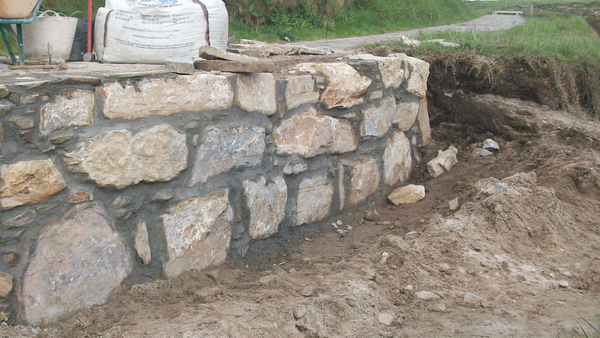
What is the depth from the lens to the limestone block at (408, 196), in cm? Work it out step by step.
Opposite edges: (387, 197), (425, 192)
Real span across the line of sight ≈ 26.3 cm
Apparent span = √((425 − 387)² + (197 − 192)²) = 38 px
Focal length ≈ 590 px
Distance = focal length × real span ÷ apparent span = 590 × 26.3 ÷ 38 = 408.3 cm
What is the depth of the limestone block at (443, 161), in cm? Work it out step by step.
Opposite edges: (456, 149), (430, 175)
Real span across the line of sight ≈ 27.1 cm
Apparent span = √((456 − 430)² + (175 − 149)²) = 37 px
Distance = focal length × real span ÷ apparent span = 590 × 27.1 ÷ 37 = 432.1 cm
